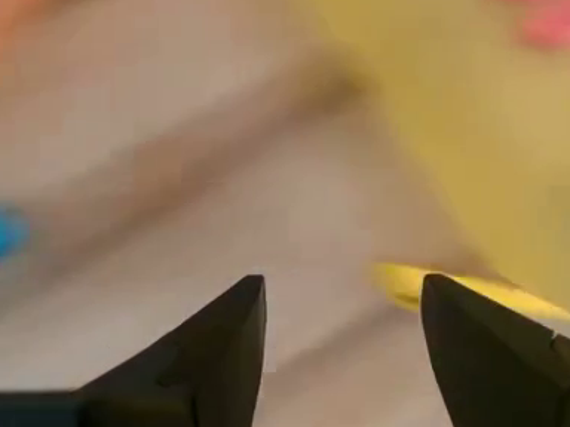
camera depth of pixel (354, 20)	17.0 centimetres
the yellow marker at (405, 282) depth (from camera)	18.4 centimetres
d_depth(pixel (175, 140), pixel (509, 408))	9.3 centimetres
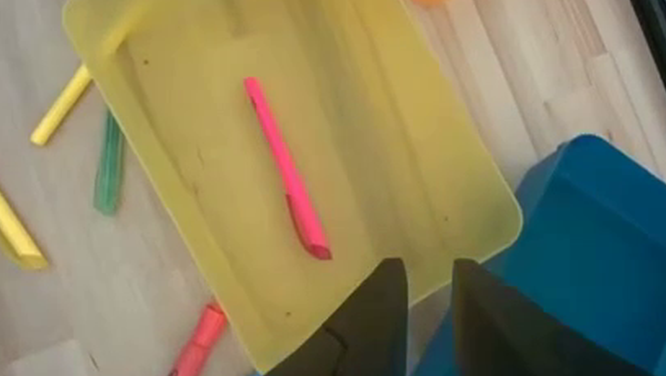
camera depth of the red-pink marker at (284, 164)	37.4 centimetres
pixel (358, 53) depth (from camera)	39.4 centimetres
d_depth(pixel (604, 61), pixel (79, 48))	8.9 centimetres
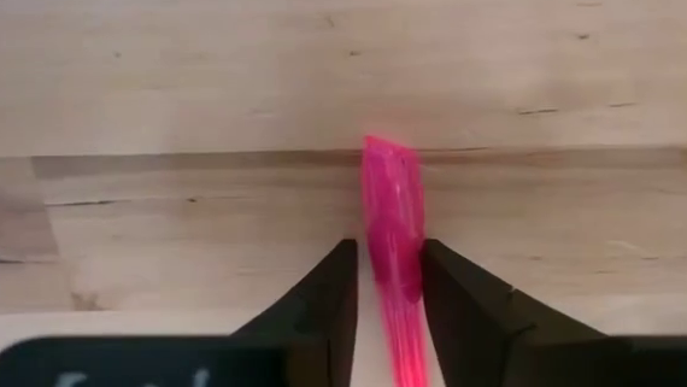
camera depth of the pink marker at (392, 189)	9.4 centimetres
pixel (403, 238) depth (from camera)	9.7 centimetres
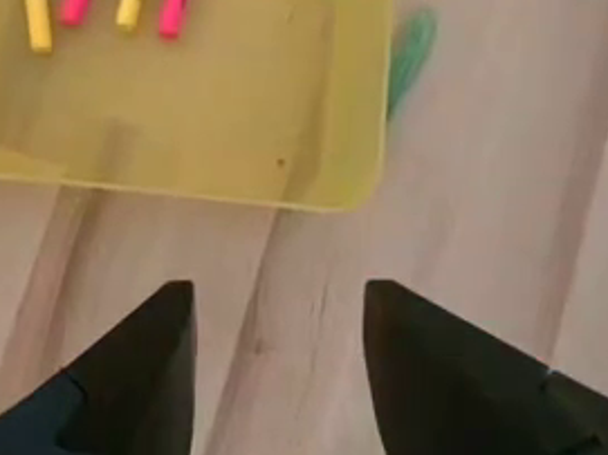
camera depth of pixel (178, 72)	31.7 centimetres
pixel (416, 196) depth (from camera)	33.7 centimetres
